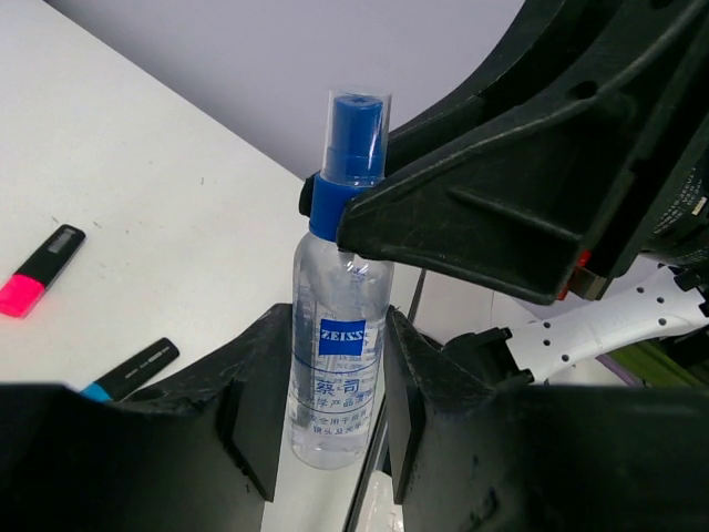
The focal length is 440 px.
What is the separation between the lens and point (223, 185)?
0.581 m

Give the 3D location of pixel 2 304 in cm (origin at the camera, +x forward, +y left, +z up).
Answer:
(35.6, 29.1, -2.8)

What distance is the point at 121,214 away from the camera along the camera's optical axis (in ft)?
1.566

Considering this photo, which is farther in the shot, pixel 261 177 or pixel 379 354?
pixel 261 177

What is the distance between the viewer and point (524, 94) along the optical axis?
0.148 meters

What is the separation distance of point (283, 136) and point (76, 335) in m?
0.424

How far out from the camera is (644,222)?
0.133 m

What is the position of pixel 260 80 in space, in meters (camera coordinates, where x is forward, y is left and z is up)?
(0.637, 0.138, 0.279)

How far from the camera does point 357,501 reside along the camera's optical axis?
1.411 ft

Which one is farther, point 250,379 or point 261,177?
point 261,177

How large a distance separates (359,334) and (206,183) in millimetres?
494

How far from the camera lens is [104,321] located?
40.3cm

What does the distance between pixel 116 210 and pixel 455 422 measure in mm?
518

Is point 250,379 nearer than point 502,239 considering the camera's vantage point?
Yes

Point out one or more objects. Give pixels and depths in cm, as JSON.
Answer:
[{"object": "spray bottle", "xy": [338, 283], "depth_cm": 12.5}]

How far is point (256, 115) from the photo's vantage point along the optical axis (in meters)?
0.675

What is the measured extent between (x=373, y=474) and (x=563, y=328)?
9.64 inches

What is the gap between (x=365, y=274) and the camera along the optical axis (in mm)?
125
